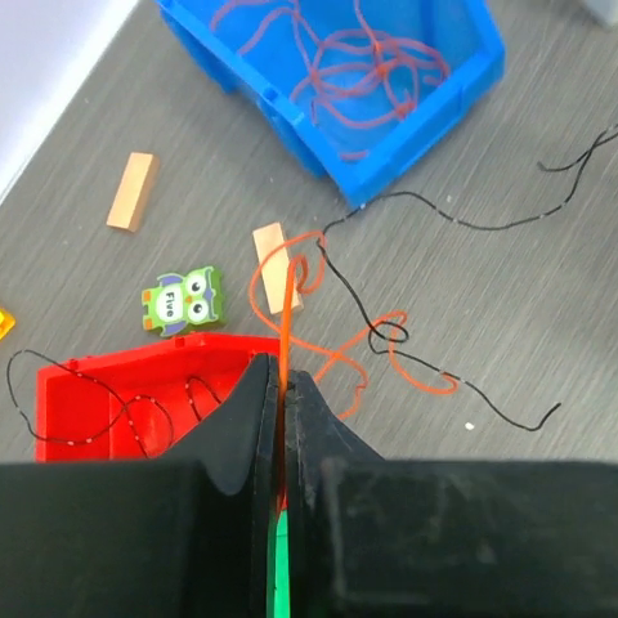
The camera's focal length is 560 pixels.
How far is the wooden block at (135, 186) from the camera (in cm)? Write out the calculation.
Real size ≈ 7.5 cm
Opposite edges: (121, 228), (147, 154)
Size in pixels = √((147 - 121)² + (228 - 154)²) = 78 px
Distance from the camera = focal length · real size / size in pixels = 560 · 7.5 / 78 = 53.8 cm
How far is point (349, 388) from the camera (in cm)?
42.1
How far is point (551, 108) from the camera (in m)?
0.427
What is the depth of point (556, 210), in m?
0.405
